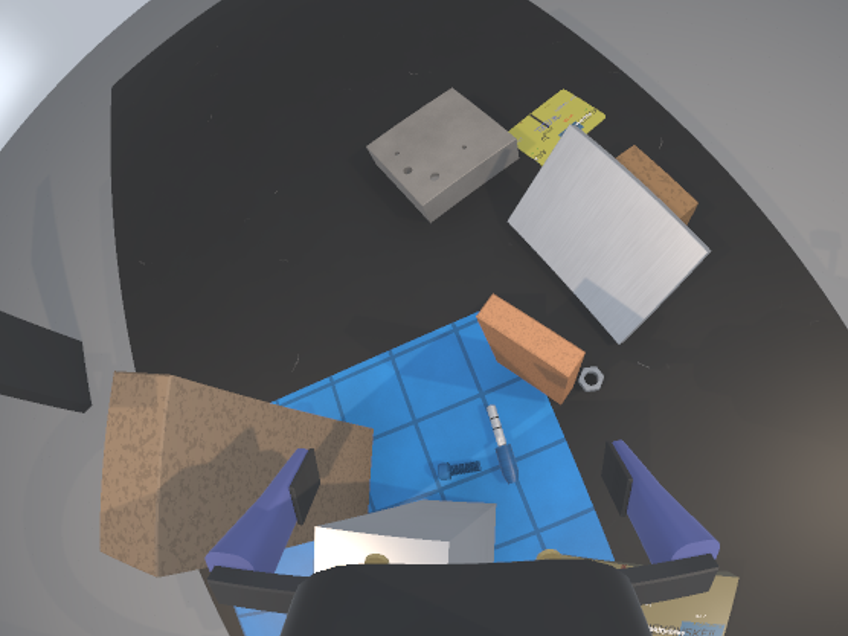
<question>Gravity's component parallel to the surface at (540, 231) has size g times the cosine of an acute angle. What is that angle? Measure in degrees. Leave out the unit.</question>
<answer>44</answer>
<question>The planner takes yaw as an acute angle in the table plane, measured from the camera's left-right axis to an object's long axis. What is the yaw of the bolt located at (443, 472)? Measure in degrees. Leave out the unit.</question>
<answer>8</answer>
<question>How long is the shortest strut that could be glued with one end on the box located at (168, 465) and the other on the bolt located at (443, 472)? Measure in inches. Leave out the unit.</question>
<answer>2.1</answer>
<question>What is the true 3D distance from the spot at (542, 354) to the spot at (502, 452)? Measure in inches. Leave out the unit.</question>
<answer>4.4</answer>
